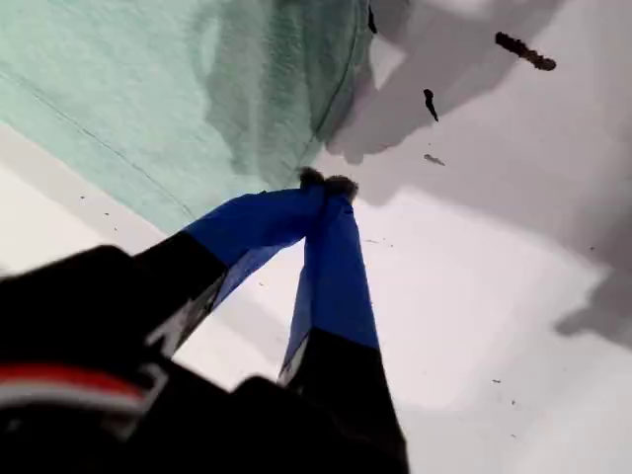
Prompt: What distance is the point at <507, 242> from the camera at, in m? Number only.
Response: 0.142

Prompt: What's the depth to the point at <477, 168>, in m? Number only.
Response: 0.131

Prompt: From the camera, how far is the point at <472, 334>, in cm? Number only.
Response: 17.3

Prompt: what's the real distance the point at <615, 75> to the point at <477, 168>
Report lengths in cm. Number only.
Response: 3.7

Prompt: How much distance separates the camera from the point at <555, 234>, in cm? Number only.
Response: 13.4

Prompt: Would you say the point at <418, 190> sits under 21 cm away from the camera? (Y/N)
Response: Y

